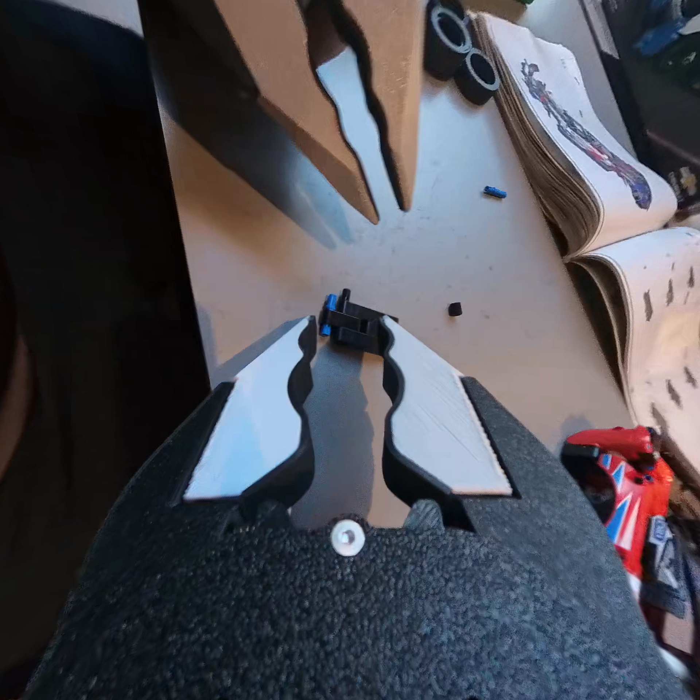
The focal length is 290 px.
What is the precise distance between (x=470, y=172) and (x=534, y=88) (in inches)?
5.71

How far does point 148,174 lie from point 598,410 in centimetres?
41.4

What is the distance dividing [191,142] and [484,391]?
18.4 centimetres

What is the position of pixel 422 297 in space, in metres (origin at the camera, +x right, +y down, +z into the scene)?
(0.049, -0.035, 0.197)

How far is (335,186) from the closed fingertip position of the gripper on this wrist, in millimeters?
62

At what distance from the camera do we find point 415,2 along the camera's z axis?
0.319 feet

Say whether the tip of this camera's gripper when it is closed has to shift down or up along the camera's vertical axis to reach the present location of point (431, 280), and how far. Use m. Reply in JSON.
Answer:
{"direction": "up", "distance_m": 0.034}

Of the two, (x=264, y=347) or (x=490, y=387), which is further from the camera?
(x=490, y=387)

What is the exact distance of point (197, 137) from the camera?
0.154 m

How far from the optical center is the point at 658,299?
0.276 m

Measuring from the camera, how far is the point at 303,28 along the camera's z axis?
0.326 feet

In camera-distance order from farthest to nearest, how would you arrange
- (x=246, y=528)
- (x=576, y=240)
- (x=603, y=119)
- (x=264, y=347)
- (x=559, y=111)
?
(x=603, y=119)
(x=559, y=111)
(x=576, y=240)
(x=264, y=347)
(x=246, y=528)

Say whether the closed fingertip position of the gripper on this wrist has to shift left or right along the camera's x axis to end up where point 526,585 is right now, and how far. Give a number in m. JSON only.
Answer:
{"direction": "right", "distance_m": 0.028}

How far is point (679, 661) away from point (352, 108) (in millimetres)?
348

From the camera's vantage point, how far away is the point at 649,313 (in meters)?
0.269

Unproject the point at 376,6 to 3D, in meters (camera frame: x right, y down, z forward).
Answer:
(0.009, -0.113, 0.097)

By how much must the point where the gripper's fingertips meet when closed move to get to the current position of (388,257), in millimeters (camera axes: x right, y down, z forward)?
(26, -46, 40)

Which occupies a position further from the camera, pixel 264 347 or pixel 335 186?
pixel 264 347

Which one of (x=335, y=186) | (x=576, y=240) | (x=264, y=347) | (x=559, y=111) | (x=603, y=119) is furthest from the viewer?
(x=603, y=119)

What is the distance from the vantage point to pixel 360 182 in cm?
12.1

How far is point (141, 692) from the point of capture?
37mm

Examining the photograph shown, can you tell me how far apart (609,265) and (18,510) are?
43.9cm

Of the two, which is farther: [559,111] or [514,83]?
[559,111]

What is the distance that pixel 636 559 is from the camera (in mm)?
156

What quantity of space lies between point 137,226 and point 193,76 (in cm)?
11.0

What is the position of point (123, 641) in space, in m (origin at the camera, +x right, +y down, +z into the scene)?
(-0.031, 0.040, 0.040)

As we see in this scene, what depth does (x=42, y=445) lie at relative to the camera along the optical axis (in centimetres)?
16.6
